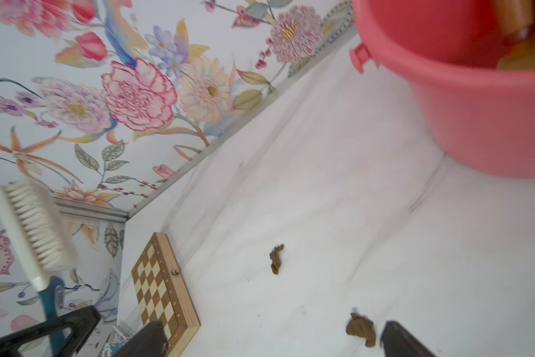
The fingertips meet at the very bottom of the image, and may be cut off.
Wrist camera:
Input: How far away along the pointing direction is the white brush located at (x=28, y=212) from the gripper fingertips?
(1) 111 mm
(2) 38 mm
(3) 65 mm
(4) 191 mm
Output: (1) 111 mm
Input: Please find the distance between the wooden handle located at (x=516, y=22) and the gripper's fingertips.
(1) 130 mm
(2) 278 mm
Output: (2) 278 mm
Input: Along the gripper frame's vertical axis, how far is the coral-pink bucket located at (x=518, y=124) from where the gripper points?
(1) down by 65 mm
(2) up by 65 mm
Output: (2) up by 65 mm
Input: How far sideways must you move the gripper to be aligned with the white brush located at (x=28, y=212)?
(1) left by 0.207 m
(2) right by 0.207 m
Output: (1) left by 0.207 m
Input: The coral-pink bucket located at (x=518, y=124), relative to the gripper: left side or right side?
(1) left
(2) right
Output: (2) right
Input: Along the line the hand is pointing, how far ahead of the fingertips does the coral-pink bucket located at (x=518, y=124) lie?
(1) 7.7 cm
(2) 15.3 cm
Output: (1) 7.7 cm
